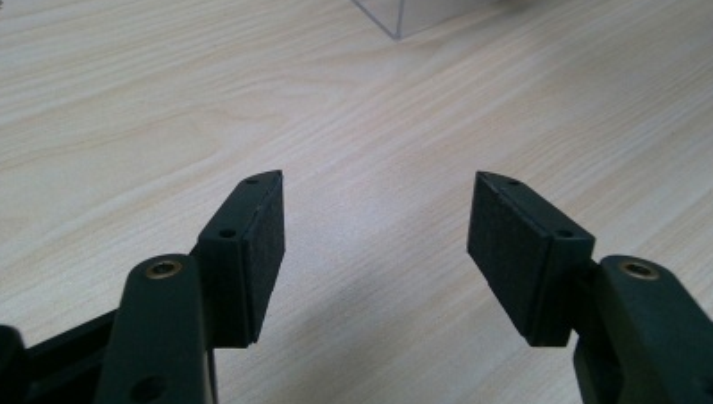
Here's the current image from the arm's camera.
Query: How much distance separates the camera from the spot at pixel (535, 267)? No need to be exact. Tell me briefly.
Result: About 3 inches from the camera.
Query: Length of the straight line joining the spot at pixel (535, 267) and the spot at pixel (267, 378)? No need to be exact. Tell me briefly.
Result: Just about 3 inches.
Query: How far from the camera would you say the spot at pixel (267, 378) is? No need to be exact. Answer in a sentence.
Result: That's 5 inches.
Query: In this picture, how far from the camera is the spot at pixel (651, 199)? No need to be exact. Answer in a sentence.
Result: That's 6 inches.
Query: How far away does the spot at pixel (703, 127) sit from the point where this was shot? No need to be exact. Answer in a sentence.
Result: It's 7 inches away.
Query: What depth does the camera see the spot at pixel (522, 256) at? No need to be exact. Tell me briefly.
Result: Somewhere near 3 inches.
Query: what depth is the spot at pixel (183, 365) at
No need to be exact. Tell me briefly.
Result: Depth: 2 inches.
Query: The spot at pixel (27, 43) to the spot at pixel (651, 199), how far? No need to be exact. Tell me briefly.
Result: Just about 12 inches.
